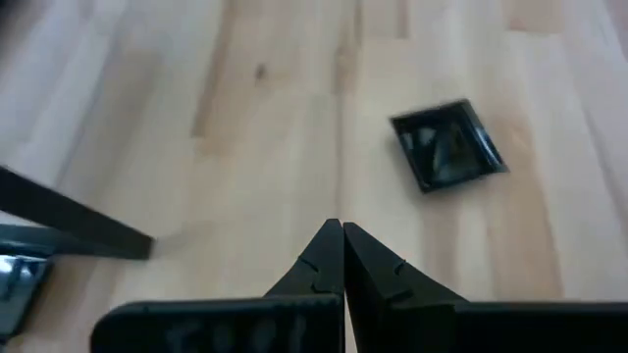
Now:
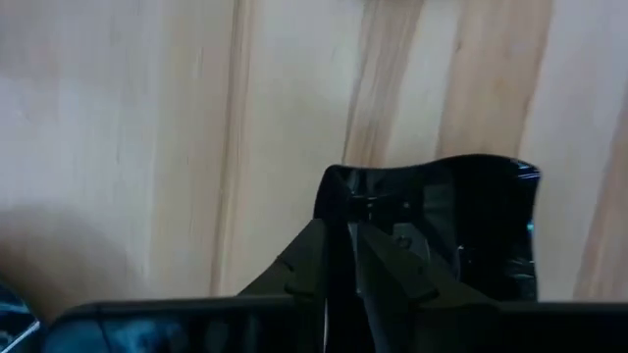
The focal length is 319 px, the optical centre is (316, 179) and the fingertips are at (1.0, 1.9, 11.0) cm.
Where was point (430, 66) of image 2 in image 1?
[474, 249]
